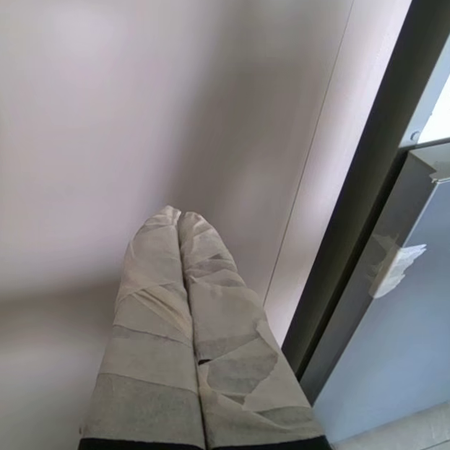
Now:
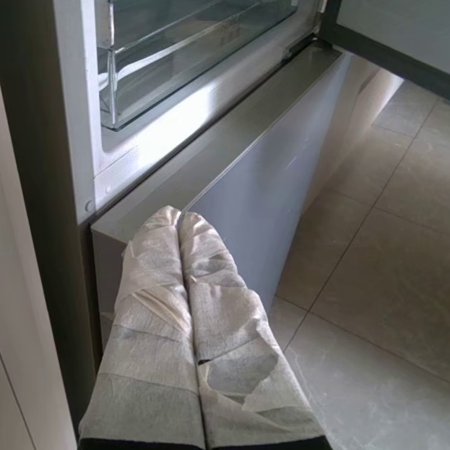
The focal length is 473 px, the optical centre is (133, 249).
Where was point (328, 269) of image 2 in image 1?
hidden
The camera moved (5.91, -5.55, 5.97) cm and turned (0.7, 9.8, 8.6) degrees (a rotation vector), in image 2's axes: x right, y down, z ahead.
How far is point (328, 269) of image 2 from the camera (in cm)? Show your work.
In image 1: hidden, so can't triangulate
Estimated depth ≈ 141.0 cm
